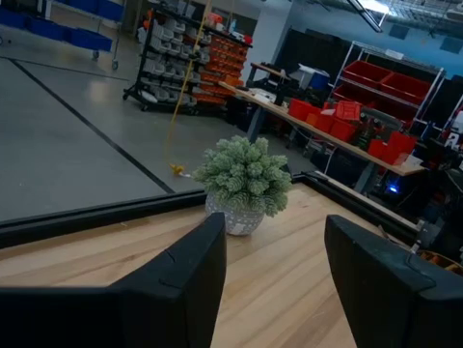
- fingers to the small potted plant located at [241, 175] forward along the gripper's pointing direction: 30 cm
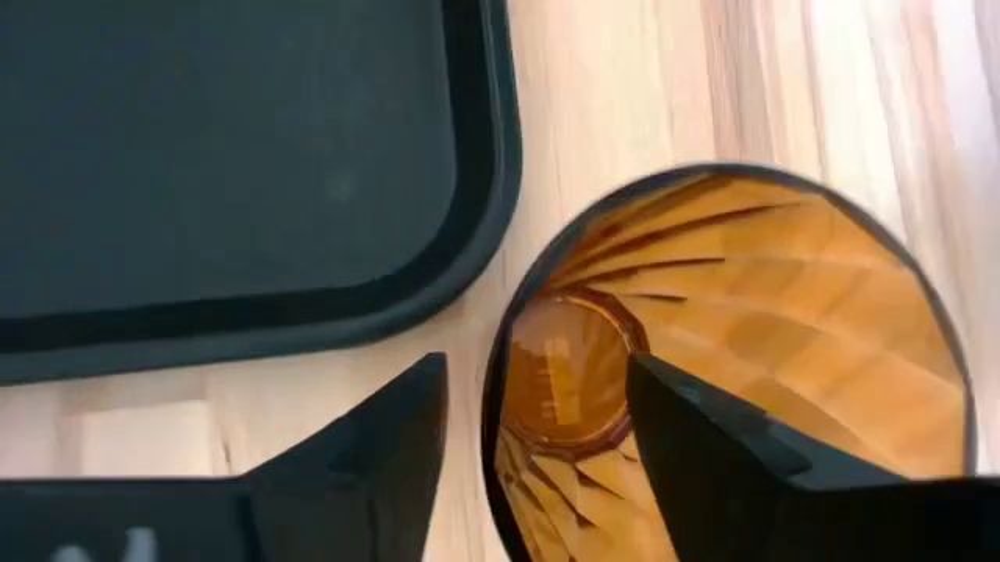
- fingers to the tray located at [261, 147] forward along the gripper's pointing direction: 10 cm
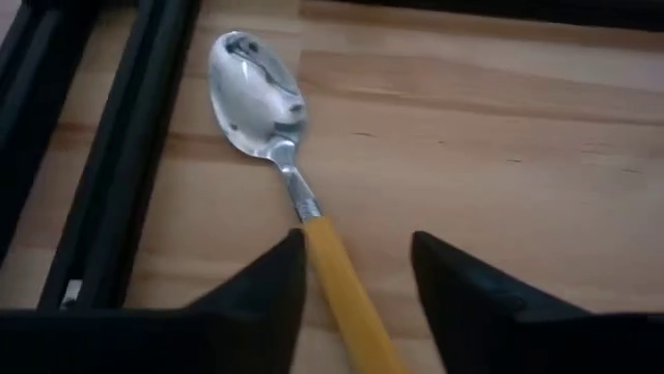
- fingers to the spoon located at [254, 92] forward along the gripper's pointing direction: 7 cm
